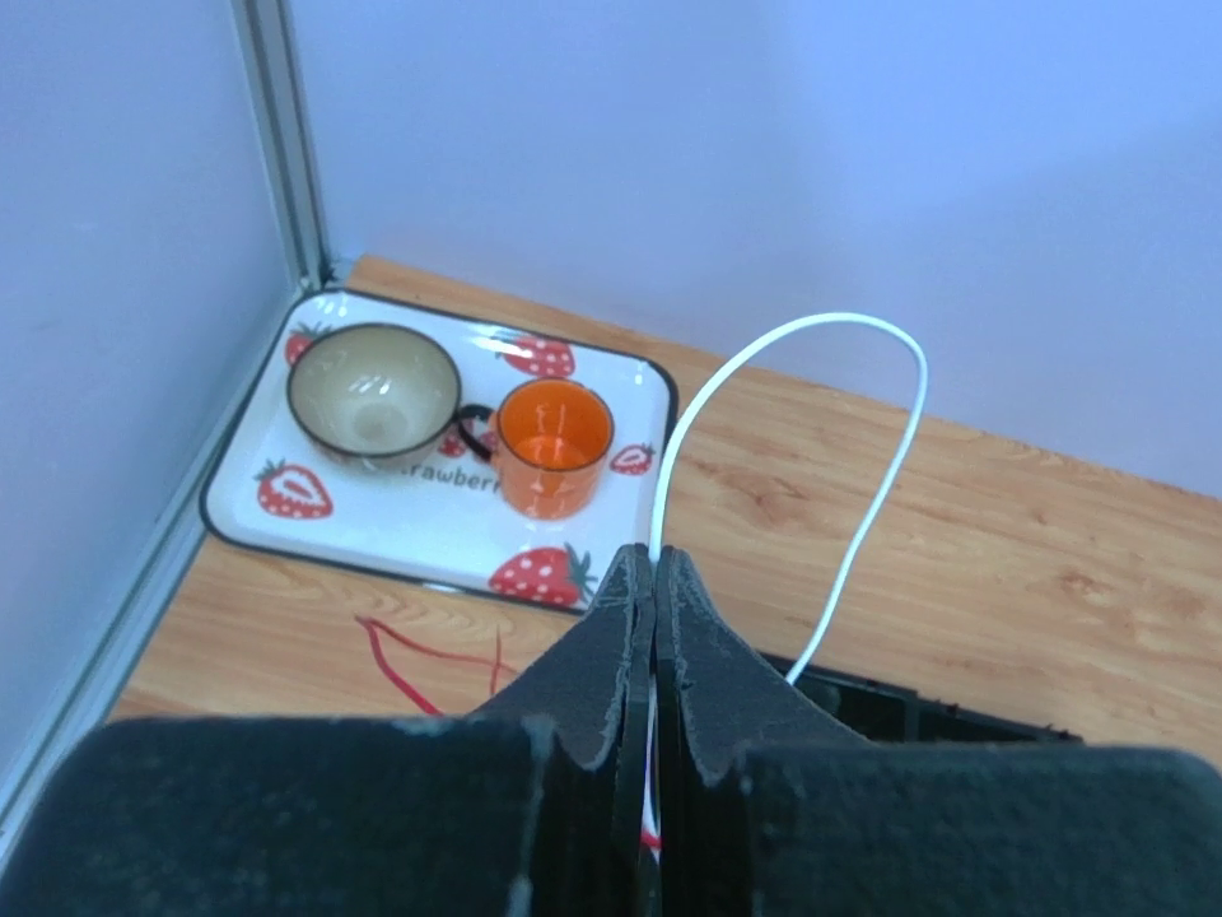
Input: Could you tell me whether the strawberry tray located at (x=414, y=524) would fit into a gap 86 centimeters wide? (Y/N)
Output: Y
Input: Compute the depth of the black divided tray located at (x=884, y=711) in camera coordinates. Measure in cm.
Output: 60.1 centimeters
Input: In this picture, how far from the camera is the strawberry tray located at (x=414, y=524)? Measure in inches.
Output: 26.0 inches
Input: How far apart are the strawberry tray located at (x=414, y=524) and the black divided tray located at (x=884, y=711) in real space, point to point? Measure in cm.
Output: 38.8 centimeters
